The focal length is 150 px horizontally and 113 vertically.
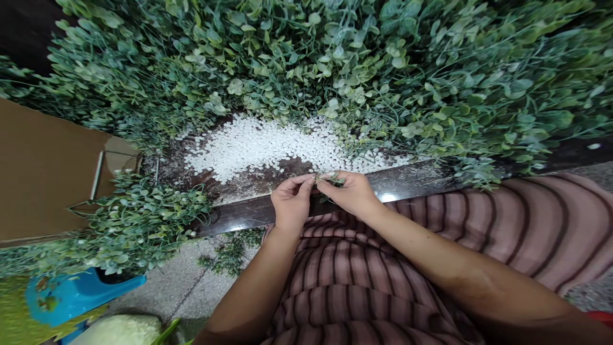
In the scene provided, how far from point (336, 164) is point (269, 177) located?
139 mm

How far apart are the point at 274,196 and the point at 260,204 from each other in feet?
0.291

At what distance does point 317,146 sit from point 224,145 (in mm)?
215

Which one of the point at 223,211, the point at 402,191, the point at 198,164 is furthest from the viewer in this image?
the point at 198,164

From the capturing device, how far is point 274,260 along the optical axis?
205 millimetres

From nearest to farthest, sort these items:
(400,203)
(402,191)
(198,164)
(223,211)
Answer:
(402,191), (400,203), (223,211), (198,164)

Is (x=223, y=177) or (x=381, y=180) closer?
(x=381, y=180)

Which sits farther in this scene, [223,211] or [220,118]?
[220,118]

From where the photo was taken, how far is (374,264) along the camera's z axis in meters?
0.213

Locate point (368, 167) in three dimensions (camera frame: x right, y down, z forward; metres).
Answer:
(0.122, -0.013, 0.275)

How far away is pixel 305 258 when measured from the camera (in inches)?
10.26

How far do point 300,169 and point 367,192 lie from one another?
0.142m

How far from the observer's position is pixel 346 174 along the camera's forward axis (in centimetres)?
21.8

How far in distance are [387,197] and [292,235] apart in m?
0.177

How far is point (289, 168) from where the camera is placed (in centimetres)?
30.9

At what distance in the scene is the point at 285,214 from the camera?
0.221m

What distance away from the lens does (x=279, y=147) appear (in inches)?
12.24

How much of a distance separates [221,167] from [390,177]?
1.121 ft

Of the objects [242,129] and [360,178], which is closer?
[360,178]

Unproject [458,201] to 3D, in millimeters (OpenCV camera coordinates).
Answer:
(231, 56, 221)

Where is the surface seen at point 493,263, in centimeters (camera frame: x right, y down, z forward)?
(20.6, 12.9, 16.1)

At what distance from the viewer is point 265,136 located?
1.057 ft

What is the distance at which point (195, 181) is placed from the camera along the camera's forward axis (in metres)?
0.352
